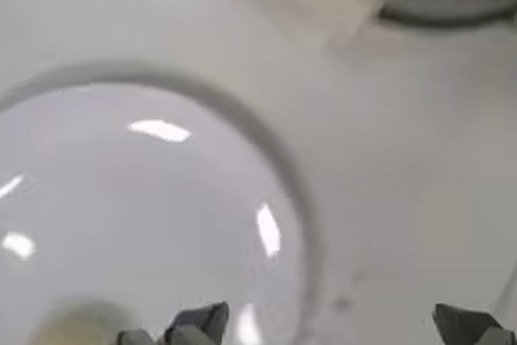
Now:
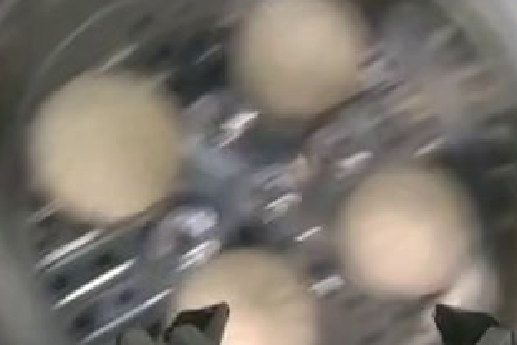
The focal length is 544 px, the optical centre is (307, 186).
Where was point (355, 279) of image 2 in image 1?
out of view
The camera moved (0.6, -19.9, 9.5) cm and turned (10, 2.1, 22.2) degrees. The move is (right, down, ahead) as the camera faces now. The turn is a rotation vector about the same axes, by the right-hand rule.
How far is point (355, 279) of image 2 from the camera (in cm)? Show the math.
In image 1: out of view, so can't triangulate
Estimated depth ≈ 30.1 cm
